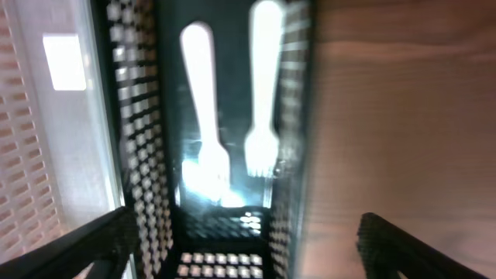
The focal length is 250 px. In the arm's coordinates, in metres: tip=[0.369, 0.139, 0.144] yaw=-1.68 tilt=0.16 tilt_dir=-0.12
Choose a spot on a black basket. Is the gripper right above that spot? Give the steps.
Black basket: pixel (202, 242)
Going straight down, the gripper lands at: (246, 134)
Offset right in the image ≈ -0.048 m
Offset up in the image ≈ -0.125 m
Image right, in the arm's axes = (cos(yaw), sin(yaw)) = (cos(-1.68), sin(-1.68)) = (-0.109, -0.994)
Image up, in the arm's axes = (-sin(yaw), cos(yaw)) = (0.994, -0.109)
Move = offset right · image right + offset up · image up = -0.048 · (-0.109, -0.994) + (-0.125) · (0.994, -0.109) = (-0.119, 0.061) m
Goal = tip + move = (0.369, 0.139) + (-0.119, 0.061) = (0.250, 0.200) m
Length of the move = √((-0.119)² + 0.061²) = 0.134 m
Lined up (within 0.02 m)? 0.134 ≥ 0.02, so no
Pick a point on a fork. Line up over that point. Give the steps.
Fork: pixel (197, 38)
Going straight down, the gripper lands at: (246, 134)
Offset right in the image ≈ -0.042 m
Offset up in the image ≈ 0.084 m
Image right, in the arm's axes = (cos(yaw), sin(yaw)) = (cos(-1.68), sin(-1.68)) = (-0.109, -0.994)
Image up, in the arm's axes = (-sin(yaw), cos(yaw)) = (0.994, -0.109)
Move = offset right · image right + offset up · image up = -0.042 · (-0.109, -0.994) + 0.084 · (0.994, -0.109) = (0.088, 0.033) m
Goal = tip + move = (0.369, 0.139) + (0.088, 0.033) = (0.457, 0.172) m
Length of the move = √(0.088² + 0.033²) = 0.094 m
Lined up to begin with (within 0.02 m)? 0.094 ≥ 0.02, so no
